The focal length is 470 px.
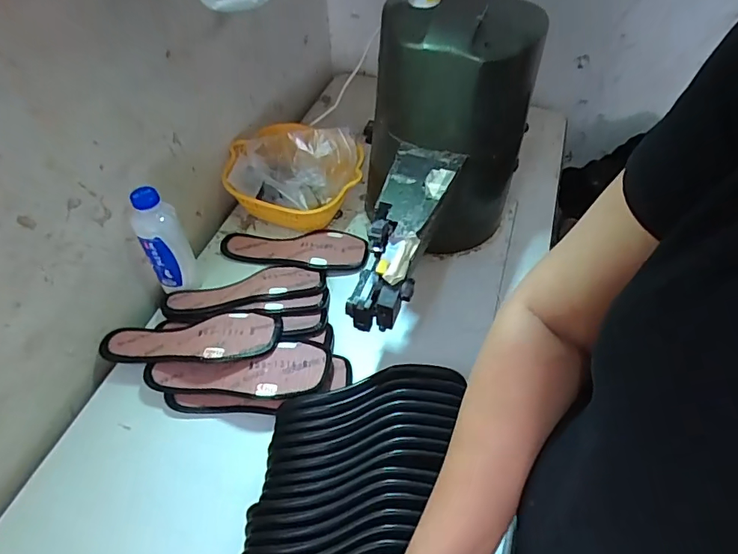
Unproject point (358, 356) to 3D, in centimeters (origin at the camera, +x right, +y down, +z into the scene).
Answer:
(-1.6, 12.2, 72.3)

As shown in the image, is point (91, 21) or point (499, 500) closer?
point (499, 500)

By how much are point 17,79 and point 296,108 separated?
0.681 metres

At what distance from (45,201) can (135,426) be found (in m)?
0.273

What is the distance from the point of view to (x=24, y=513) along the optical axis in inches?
19.67

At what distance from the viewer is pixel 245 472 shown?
1.771 feet

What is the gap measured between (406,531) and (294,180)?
53.5 cm

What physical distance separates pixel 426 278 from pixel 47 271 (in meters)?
0.482

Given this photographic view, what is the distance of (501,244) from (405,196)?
26.7 centimetres

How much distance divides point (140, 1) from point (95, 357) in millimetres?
412

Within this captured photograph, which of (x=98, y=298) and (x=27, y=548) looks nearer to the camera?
(x=27, y=548)

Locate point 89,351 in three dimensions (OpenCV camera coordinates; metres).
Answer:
(-0.348, 0.093, 0.586)

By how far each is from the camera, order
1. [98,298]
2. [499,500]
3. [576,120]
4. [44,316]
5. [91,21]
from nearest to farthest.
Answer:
1. [499,500]
2. [91,21]
3. [44,316]
4. [98,298]
5. [576,120]

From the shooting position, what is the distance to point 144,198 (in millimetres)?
561

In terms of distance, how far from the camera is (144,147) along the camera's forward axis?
59.1cm

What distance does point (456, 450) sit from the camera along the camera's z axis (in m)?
0.359

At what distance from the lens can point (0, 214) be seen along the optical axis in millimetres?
437

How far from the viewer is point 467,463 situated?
1.162 ft

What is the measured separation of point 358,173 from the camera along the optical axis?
2.425 feet

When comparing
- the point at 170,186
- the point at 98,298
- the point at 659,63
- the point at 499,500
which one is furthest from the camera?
the point at 659,63

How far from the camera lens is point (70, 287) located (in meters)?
0.534

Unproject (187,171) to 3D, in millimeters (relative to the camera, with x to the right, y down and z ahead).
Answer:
(-261, -152, 679)
